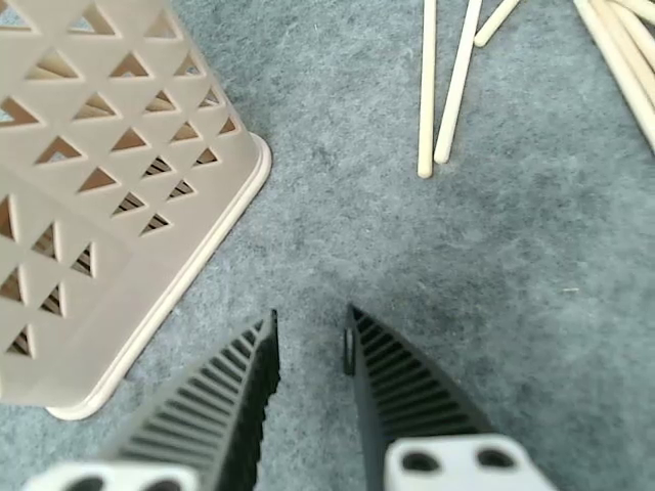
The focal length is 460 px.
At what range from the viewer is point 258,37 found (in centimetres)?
22.5

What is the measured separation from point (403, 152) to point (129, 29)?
0.337 ft

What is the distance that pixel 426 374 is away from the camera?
98 mm

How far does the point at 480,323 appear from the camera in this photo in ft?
0.49

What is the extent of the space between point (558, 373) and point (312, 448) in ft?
0.26

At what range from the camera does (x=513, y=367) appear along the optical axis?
0.464 ft

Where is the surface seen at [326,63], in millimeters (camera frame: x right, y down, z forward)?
(1, -81, 207)

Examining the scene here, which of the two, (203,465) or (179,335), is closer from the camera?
(203,465)

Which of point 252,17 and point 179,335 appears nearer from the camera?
point 179,335

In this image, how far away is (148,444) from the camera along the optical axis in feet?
0.26

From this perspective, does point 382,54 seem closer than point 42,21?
No

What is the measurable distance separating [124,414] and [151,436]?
100mm

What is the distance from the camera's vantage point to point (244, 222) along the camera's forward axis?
0.19 meters

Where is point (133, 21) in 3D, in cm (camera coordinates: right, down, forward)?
(-5.0, -5.9, 12.1)

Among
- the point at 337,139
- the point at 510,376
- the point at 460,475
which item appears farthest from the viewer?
the point at 337,139

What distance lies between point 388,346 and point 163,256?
94 mm

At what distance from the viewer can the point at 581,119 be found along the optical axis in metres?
0.17

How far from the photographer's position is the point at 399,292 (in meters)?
0.16

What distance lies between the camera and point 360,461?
0.14 metres

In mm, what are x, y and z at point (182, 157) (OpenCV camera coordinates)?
(-47, -29, 154)

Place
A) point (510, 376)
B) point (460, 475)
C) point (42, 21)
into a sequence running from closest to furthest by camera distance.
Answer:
point (460, 475), point (42, 21), point (510, 376)

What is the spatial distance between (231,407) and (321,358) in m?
0.07
